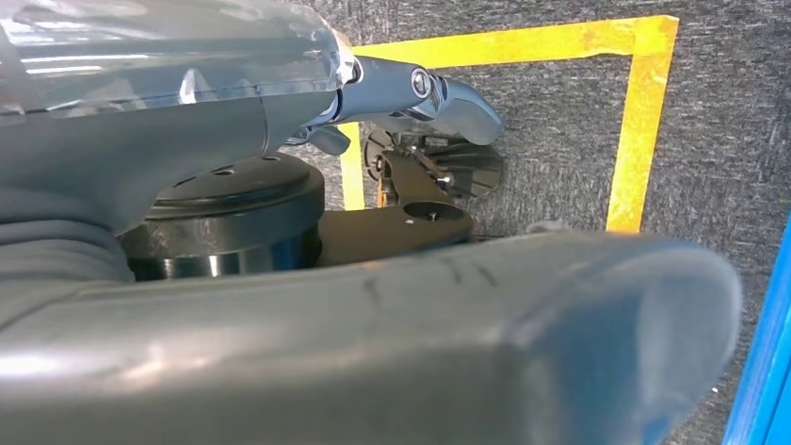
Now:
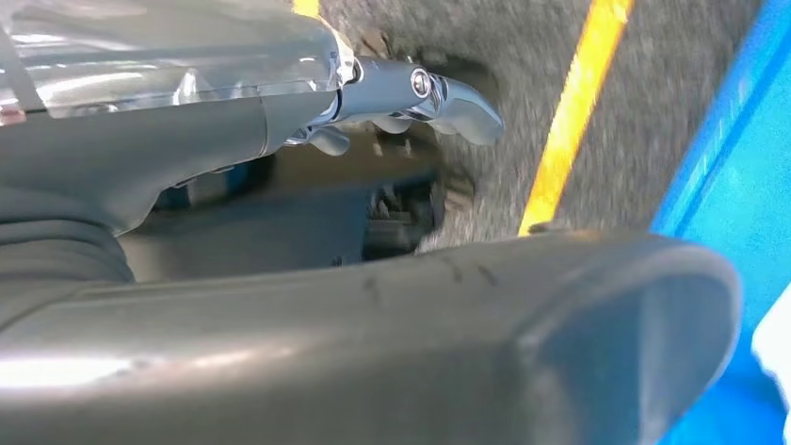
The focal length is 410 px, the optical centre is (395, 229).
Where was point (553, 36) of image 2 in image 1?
[597, 90]
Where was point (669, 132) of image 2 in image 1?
[754, 161]
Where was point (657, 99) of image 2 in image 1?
[729, 130]
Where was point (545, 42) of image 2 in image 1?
[591, 98]
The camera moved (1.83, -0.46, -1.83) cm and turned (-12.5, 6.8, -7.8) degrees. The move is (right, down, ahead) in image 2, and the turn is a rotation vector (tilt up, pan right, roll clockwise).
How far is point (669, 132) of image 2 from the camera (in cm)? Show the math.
Match in image 1: (754, 161)
Lens distortion: small
Without the rotation = (754, 161) rotated by (12.5, -6.8, 7.8) degrees = (701, 121)
Disparity in x = 701 - 669 = 32 px
Pixels from centre = 701 - 395 = 306 px
Depth = (focal length * move right - pixels from centre * move ahead) / disparity = (410 * 1.83 - 306 * (-1.83)) / 32 = (750.3 - (-559.98)) / 32 = 1310.28 / 32 = 40.9 cm
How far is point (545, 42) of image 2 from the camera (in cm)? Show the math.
Match in image 1: (591, 98)
Lens distortion: small
Without the rotation = (591, 98) rotated by (12.5, -6.8, 7.8) degrees = (571, 28)
Disparity in x = 571 - 545 = 26 px
Pixels from centre = 571 - 395 = 176 px
Depth = (focal length * move right - pixels from centre * move ahead) / disparity = (410 * 1.83 - 176 * (-1.83)) / 26 = (750.3 - (-322.08)) / 26 = 1072.38 / 26 = 41.2 cm
